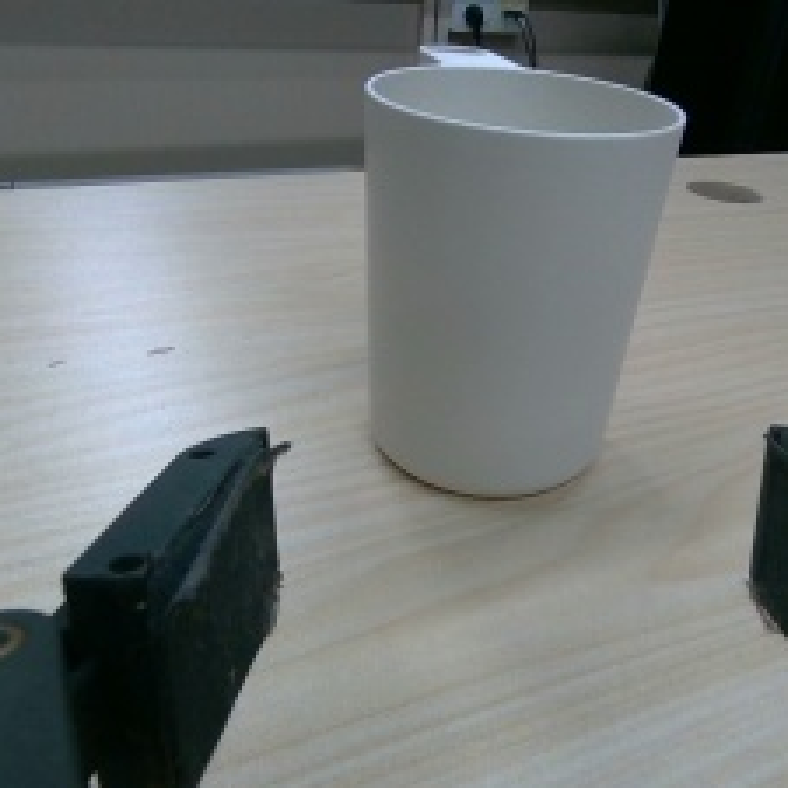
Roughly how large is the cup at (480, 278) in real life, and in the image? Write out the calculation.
Real size ≈ 11.7 cm
Endpoints: (427, 486), (534, 69)
Size in the image = √((534 - 427)² + (486 - 69)²) = 431 px
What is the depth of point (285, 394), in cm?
24.6
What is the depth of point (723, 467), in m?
0.230
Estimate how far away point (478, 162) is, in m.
0.153
